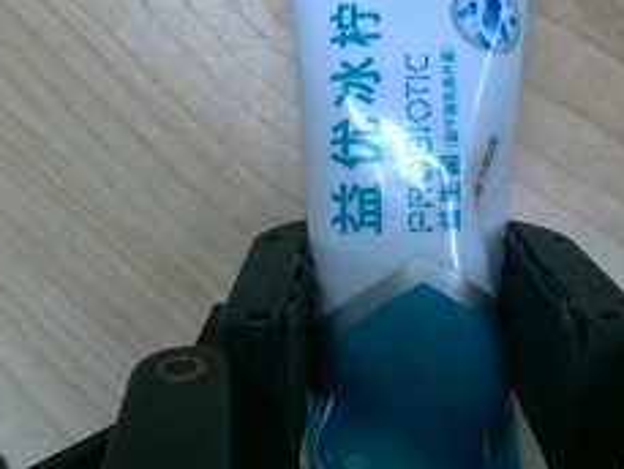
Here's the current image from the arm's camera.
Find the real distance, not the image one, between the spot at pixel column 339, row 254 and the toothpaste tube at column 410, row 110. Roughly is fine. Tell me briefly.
It comes to 22 mm.
